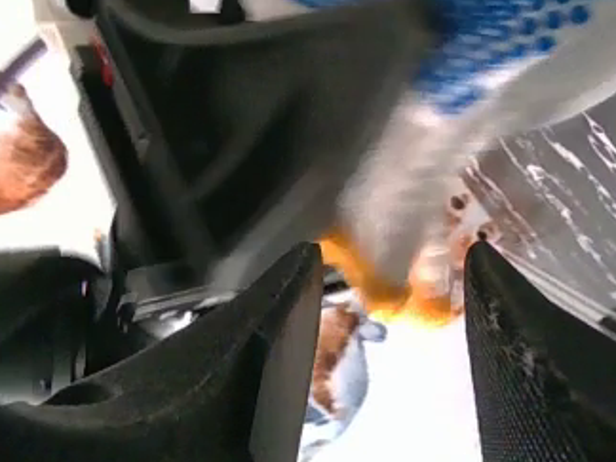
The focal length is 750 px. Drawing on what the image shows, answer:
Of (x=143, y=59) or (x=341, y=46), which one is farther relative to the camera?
(x=143, y=59)

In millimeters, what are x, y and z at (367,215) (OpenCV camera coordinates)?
(13, -3, 157)

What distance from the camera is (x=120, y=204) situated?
0.207 meters

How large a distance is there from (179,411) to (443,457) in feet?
2.691

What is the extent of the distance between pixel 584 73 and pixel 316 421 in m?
0.729

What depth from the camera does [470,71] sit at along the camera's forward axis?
0.403ft

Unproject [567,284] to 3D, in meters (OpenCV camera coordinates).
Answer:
(0.226, 0.047, 0.636)

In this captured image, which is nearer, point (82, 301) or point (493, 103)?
point (493, 103)

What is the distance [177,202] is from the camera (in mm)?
188

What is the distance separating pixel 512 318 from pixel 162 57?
132mm

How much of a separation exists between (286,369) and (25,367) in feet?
0.535

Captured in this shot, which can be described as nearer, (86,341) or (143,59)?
(143,59)

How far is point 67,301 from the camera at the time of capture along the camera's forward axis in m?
0.254

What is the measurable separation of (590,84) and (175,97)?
11.2 centimetres

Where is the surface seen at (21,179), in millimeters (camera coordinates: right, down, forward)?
(-265, -50, 733)

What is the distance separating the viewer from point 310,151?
15.7cm

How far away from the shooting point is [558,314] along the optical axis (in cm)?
9.9

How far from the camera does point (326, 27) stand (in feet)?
0.483

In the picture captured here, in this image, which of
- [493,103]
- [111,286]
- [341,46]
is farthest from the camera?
[111,286]

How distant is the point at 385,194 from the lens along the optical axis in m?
0.152

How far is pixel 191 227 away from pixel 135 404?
11.4 centimetres

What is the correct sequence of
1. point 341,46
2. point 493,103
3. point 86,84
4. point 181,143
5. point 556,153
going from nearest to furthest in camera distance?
point 493,103 → point 341,46 → point 181,143 → point 86,84 → point 556,153

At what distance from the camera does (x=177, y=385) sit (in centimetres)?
7.9
